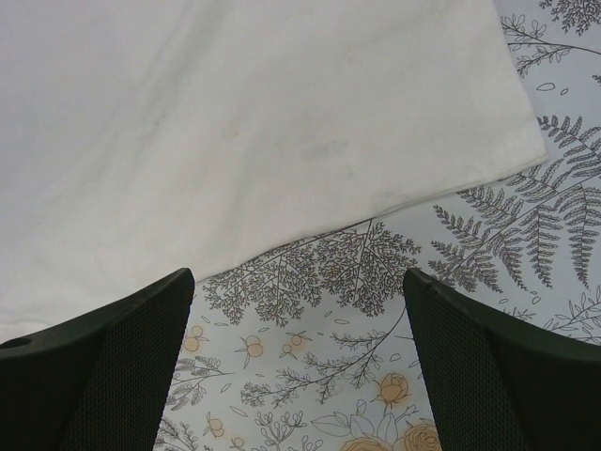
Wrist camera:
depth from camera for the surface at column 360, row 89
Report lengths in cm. 21.8 centimeters
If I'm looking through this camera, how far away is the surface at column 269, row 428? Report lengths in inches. 9.9 inches
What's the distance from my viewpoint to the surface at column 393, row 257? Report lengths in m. 0.222 meters
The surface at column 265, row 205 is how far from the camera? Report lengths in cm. 23.7 centimeters
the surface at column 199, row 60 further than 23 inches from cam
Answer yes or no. No
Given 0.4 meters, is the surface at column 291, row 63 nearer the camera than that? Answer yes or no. Yes
